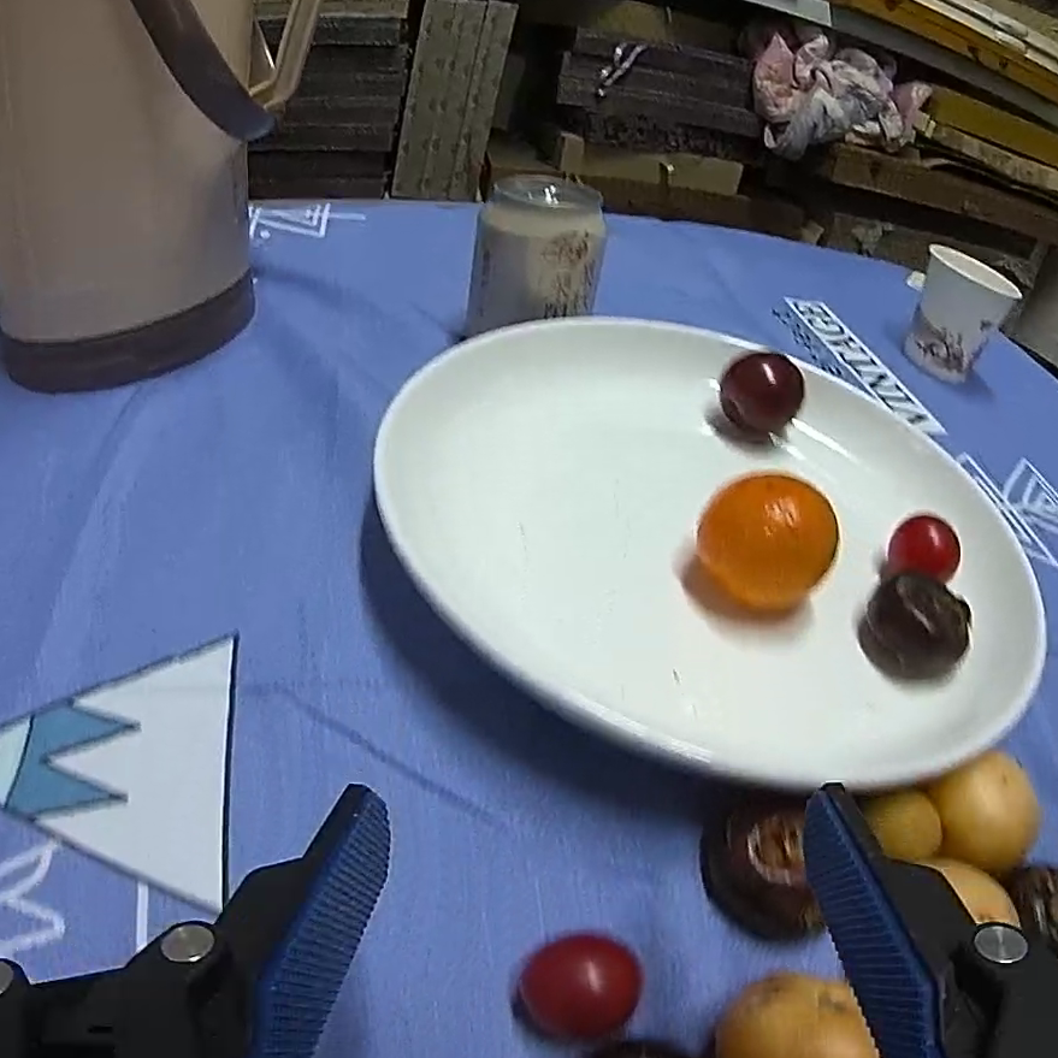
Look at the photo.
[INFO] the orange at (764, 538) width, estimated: 4 centimetres
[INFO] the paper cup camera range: 43 centimetres
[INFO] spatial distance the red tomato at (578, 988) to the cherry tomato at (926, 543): 21 centimetres
